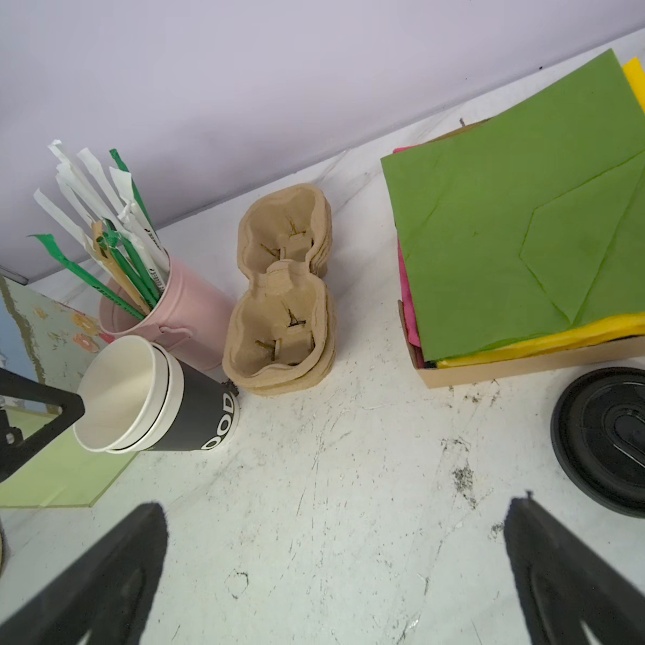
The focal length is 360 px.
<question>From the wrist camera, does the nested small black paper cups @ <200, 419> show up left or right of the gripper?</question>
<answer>Easy: left.</answer>
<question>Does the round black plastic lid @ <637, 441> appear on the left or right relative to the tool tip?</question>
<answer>The round black plastic lid @ <637, 441>? right.</answer>
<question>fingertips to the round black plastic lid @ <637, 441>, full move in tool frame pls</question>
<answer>Move the gripper 19.6cm right, 8.4cm down and 10.7cm forward.</answer>
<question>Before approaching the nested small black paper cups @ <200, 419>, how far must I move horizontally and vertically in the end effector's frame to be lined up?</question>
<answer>Go 11.4cm left and 13.9cm down.</answer>
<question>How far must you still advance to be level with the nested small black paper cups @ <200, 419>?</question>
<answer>19.0cm forward.</answer>
